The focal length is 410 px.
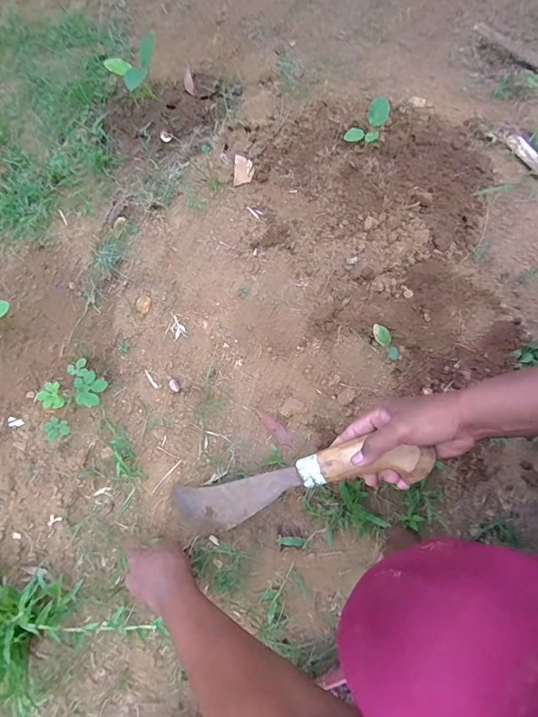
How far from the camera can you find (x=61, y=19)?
112.1cm

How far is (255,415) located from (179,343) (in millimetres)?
163

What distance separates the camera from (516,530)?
23.31 inches

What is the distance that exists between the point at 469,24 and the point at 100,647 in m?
1.497

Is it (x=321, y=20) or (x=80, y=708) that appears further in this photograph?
(x=321, y=20)

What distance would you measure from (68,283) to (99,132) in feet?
1.525

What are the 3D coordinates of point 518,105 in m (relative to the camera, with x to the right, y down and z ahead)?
(0.519, -0.526, 0.854)

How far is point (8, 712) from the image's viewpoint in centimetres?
52.8

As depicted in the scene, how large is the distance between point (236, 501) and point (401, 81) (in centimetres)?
93.1

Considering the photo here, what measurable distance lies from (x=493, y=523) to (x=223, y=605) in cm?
40.2

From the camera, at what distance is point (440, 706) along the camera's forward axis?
0.187m

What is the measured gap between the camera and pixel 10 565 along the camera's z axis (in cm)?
56.9

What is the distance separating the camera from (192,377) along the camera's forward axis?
0.634m

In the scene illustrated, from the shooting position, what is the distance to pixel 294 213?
2.277ft

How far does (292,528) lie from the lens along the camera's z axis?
1.931 feet

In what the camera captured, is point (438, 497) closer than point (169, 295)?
Yes

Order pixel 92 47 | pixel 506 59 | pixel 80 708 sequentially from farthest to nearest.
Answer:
pixel 92 47 > pixel 506 59 > pixel 80 708

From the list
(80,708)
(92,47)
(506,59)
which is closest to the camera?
(80,708)

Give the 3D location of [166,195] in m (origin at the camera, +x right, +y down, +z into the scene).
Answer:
(-0.184, -0.292, 0.738)

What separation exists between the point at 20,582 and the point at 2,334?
1.215 ft

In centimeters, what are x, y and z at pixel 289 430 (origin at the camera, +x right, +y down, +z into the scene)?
(3.1, 10.7, 61.2)

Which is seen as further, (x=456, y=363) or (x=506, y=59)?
(x=506, y=59)

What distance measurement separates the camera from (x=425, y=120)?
81.1cm
